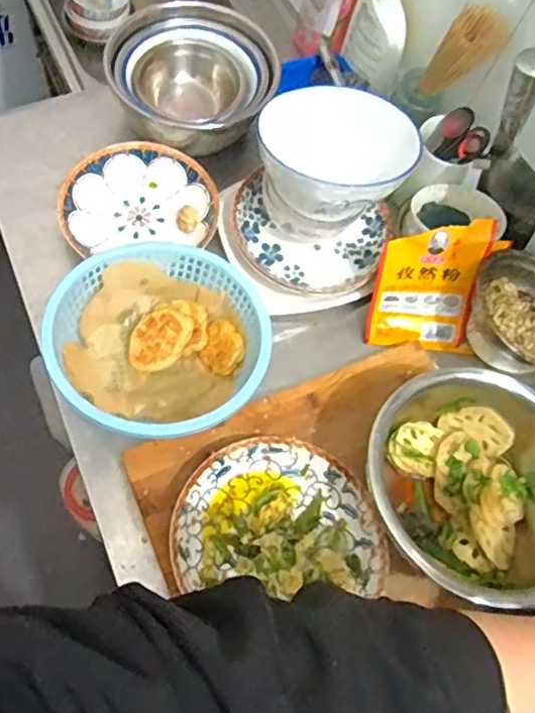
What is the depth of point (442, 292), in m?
0.696
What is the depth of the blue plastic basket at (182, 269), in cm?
66.1
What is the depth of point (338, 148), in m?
0.649
